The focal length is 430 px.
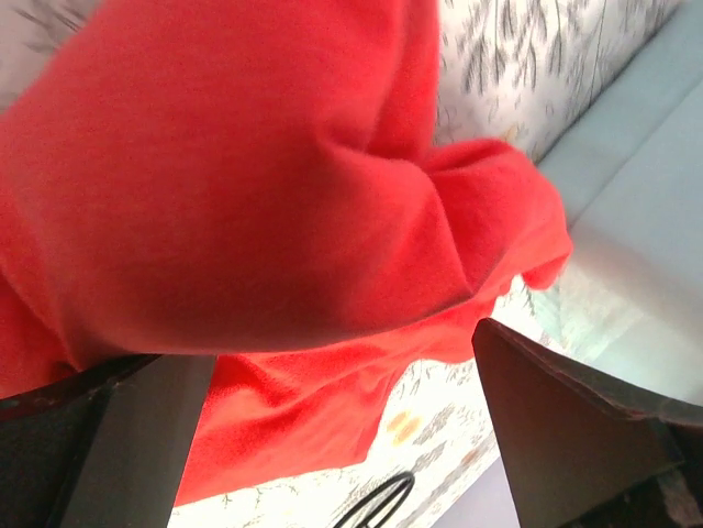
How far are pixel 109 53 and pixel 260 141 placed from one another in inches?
1.37

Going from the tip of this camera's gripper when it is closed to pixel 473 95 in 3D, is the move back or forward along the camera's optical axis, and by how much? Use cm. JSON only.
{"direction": "forward", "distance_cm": 3.1}

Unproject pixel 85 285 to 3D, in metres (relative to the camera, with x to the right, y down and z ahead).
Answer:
(-0.059, 0.003, 0.093)

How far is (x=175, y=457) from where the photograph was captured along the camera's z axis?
11.4 centimetres

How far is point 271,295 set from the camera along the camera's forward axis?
0.339 feet

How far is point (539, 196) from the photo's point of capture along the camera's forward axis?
0.159 m

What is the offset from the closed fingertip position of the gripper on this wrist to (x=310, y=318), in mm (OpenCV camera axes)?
(-8, -6, -40)

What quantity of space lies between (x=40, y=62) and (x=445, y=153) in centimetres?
12.0

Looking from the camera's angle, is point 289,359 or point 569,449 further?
point 289,359

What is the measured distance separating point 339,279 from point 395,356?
0.330ft

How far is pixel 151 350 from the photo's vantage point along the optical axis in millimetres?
101

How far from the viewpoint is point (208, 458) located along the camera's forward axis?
170mm

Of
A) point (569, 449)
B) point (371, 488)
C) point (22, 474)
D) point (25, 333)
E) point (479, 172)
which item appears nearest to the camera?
point (22, 474)

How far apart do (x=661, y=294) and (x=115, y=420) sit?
20.9 centimetres

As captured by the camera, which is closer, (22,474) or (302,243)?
(22,474)

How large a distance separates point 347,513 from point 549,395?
39.0 centimetres

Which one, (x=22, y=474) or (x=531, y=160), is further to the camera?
(x=531, y=160)

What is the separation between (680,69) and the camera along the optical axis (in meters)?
0.223

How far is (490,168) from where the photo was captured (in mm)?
148

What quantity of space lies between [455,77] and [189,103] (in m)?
0.113

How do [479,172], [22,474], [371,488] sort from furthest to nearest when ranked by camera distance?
[371,488] > [479,172] > [22,474]

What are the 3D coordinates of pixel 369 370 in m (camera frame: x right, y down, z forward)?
(0.007, 0.048, 0.205)

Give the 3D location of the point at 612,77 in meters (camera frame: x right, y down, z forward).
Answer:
(0.150, -0.112, 0.246)

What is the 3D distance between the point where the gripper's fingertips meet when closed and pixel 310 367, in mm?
28

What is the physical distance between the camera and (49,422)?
67 millimetres

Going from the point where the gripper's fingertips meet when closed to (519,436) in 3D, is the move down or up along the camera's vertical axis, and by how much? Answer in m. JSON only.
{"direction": "down", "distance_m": 0.025}

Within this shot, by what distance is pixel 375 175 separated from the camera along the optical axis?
0.110 m
